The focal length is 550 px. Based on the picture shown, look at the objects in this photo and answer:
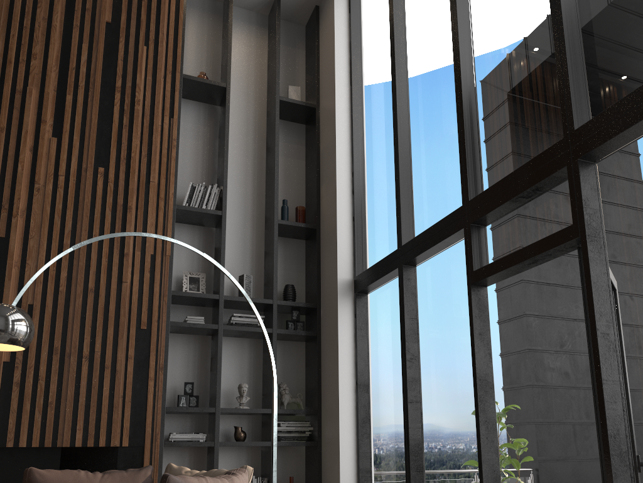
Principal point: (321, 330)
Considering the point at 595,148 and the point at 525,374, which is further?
the point at 525,374

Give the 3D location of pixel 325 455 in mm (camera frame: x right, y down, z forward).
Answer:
(37, 1124, 4996)

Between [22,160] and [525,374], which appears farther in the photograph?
[525,374]

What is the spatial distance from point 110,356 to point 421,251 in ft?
8.48

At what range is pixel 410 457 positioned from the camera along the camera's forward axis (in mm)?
3945

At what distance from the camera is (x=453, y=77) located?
395 cm

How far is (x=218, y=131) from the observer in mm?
5701

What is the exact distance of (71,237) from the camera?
4.51 m

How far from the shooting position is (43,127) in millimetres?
4563

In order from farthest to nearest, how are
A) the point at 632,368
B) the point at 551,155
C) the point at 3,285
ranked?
the point at 3,285 → the point at 551,155 → the point at 632,368

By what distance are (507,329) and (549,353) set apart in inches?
22.4

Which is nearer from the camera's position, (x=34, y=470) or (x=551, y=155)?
(x=551, y=155)

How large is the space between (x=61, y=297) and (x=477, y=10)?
3.71 meters

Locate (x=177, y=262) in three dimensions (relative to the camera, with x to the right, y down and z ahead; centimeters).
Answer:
(-138, -66, 528)

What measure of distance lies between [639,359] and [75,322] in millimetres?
3879

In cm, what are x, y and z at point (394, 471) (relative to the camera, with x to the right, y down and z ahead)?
(58, 111, 434)

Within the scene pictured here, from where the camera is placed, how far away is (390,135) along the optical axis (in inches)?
189

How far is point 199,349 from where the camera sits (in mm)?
5195

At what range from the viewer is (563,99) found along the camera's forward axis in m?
2.79

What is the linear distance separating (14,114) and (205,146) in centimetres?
173

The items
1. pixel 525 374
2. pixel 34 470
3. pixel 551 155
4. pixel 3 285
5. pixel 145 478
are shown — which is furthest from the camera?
pixel 525 374

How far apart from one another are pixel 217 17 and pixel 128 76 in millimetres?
1609

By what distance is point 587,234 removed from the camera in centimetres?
260
